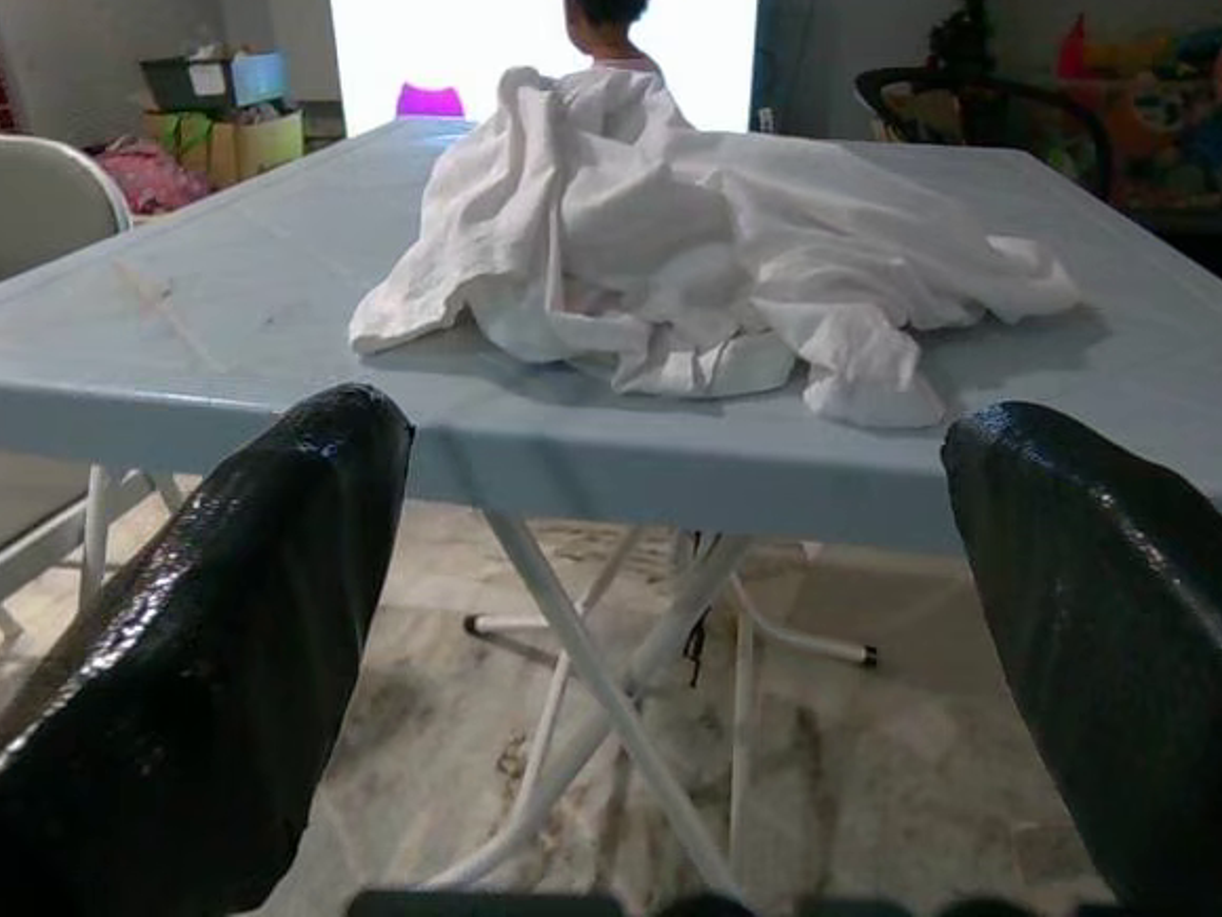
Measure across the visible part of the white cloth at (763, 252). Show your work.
Actual size ≈ 34.5 cm
Endpoints: (424, 202), (1074, 298)
Size in pixels = √((1074 - 424)² + (298 - 202)²) = 657 px
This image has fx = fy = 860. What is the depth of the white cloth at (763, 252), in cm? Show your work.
Distance from the camera = focal length × actual size / size in pixels = 860 × 34.5 / 657 = 45.2 cm
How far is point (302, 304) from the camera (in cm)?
51.2
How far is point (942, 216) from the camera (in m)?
0.433
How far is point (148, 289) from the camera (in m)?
0.542
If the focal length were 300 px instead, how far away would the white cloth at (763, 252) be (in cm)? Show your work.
Distance from the camera = focal length × actual size / size in pixels = 300 × 34.5 / 657 = 15.8 cm
